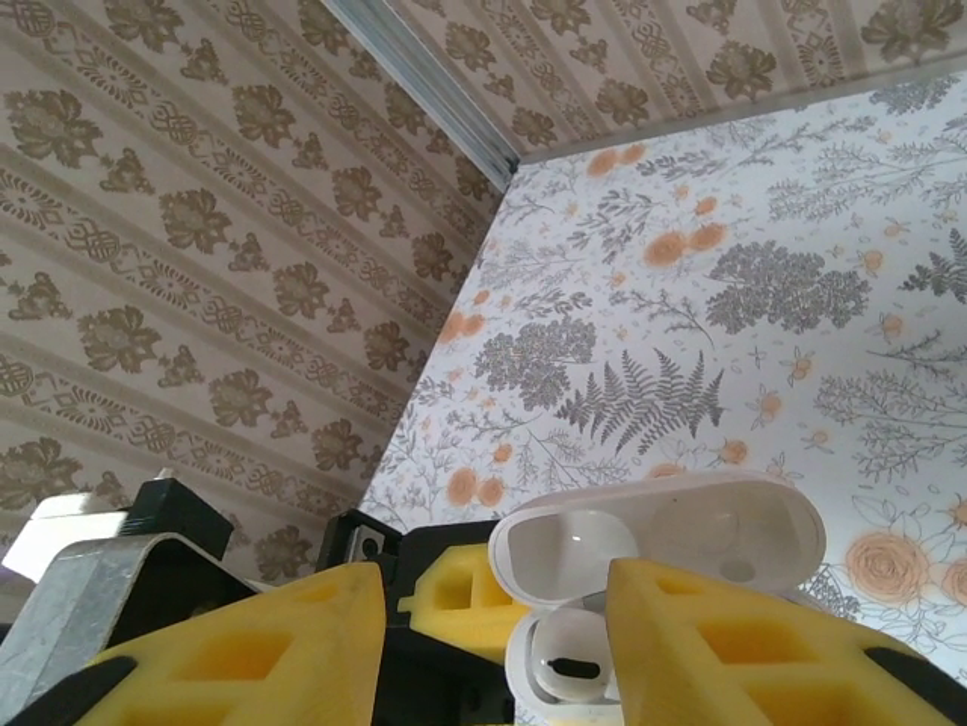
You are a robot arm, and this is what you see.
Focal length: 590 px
Which way and how far, horizontally and vertically, to line the fingers up with the white plastic earbud, in millimeters?
right 15 millimetres, down 26 millimetres

Give me the side offset to the lid seen at x=741, y=528, measured from the fingertips. Measure in millimeters.
right 42 millimetres

What's the remaining forward stroke to the white plastic earbud, in millimeters?
5 millimetres

